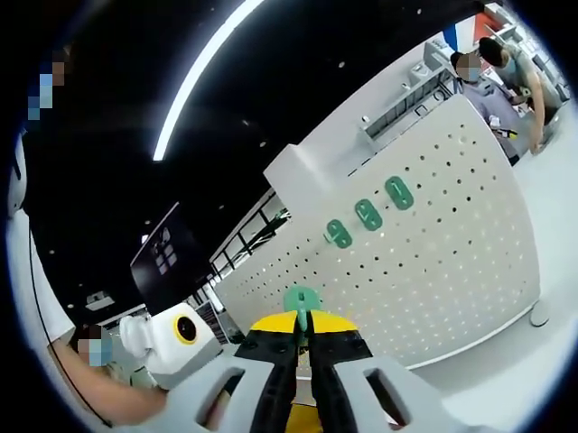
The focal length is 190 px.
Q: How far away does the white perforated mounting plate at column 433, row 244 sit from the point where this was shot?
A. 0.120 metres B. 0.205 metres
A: B.
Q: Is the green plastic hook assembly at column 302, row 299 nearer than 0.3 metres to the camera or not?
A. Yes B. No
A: A.
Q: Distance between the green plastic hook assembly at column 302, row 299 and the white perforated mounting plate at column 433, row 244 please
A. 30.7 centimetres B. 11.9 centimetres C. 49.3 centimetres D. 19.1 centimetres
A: D.
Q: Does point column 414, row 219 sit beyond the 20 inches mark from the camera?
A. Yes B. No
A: B.
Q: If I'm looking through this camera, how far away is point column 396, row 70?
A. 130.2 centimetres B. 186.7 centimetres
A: B.
